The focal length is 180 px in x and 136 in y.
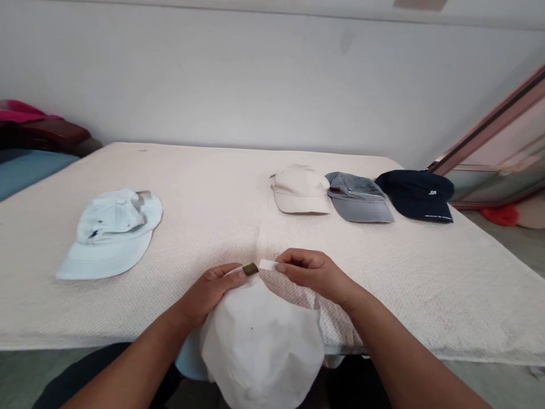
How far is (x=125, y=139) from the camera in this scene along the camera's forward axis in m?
0.748

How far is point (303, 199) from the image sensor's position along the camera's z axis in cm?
49.4

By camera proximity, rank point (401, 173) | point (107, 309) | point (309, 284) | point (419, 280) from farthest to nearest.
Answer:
point (401, 173) > point (419, 280) > point (107, 309) > point (309, 284)

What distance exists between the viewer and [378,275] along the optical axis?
15.29 inches

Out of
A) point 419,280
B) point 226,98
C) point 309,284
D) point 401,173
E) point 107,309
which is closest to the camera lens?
point 309,284

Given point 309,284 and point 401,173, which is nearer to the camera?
point 309,284

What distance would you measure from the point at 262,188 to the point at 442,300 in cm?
51.5

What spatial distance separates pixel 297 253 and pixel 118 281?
13.37 inches

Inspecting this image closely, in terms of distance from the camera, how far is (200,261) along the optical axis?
35.9 centimetres

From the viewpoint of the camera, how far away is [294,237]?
1.436 feet

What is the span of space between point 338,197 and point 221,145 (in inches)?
21.36

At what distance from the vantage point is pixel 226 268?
268mm

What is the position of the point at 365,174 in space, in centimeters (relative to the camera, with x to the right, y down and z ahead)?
(34.8, -15.2, 71.2)

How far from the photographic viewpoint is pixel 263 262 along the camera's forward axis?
0.849ft

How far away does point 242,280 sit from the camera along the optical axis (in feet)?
0.807

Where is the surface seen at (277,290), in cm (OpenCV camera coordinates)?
(0.7, 21.4, 33.4)

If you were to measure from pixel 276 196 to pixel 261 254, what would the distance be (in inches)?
9.31

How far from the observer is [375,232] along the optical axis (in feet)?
1.592

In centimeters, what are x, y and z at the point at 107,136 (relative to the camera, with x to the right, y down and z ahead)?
(-76.1, -41.8, 76.5)

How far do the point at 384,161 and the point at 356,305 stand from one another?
80.3cm

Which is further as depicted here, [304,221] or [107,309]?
[304,221]

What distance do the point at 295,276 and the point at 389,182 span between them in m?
0.558
